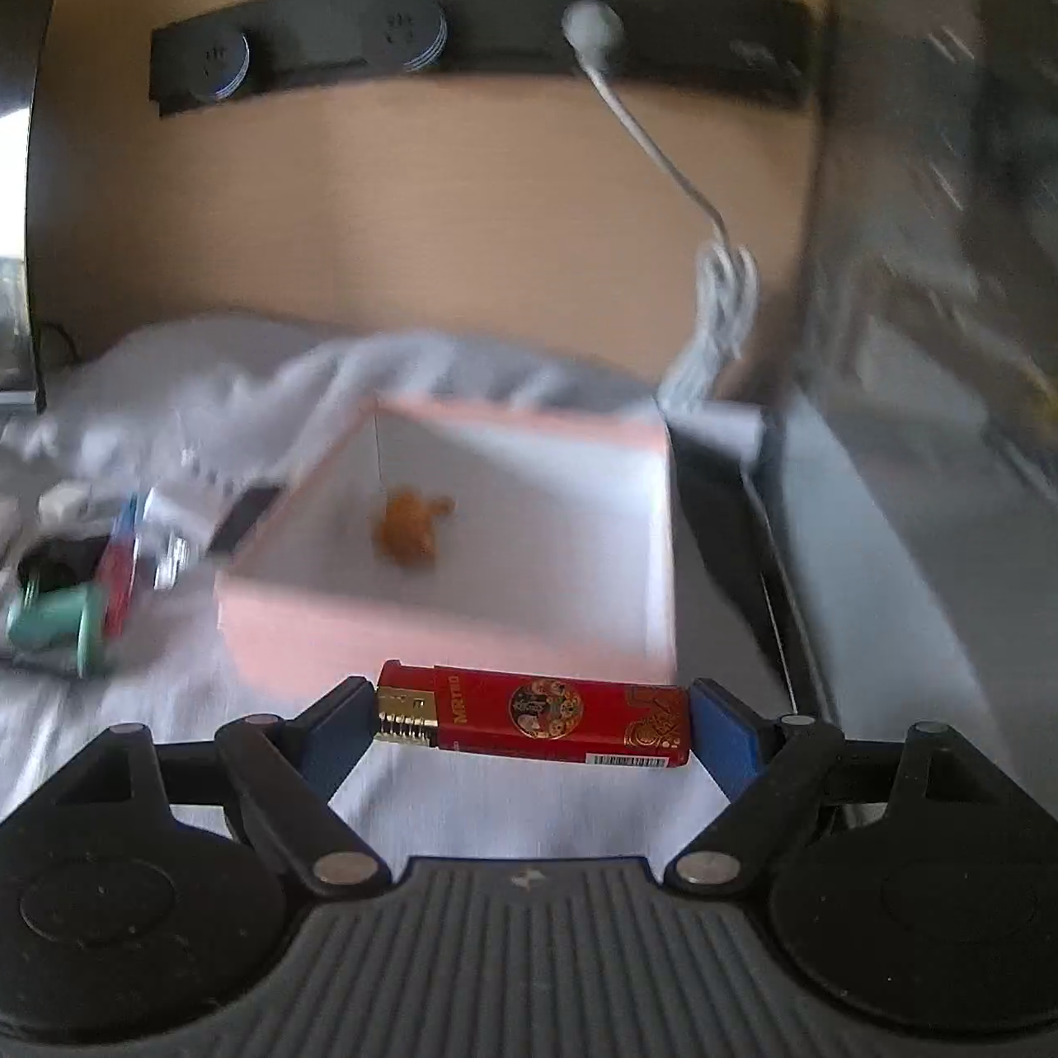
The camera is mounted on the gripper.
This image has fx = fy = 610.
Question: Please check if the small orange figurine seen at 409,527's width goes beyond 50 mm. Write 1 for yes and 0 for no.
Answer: 0

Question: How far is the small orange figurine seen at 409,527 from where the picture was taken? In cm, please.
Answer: Around 35.1 cm.

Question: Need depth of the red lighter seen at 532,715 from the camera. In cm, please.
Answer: Around 12.3 cm.

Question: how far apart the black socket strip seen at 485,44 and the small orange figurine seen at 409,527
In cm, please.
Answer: Around 32.0 cm.

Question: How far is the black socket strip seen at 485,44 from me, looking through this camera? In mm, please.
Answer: Around 297 mm.

